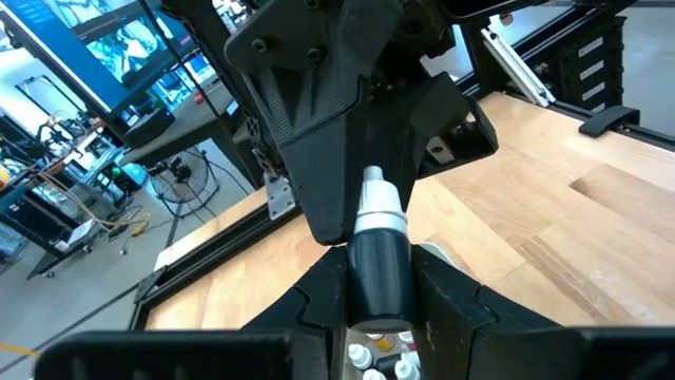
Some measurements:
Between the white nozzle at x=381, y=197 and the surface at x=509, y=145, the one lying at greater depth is the surface at x=509, y=145.
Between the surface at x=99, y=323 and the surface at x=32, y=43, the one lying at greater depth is the surface at x=99, y=323.
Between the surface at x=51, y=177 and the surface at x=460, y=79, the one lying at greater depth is the surface at x=51, y=177.
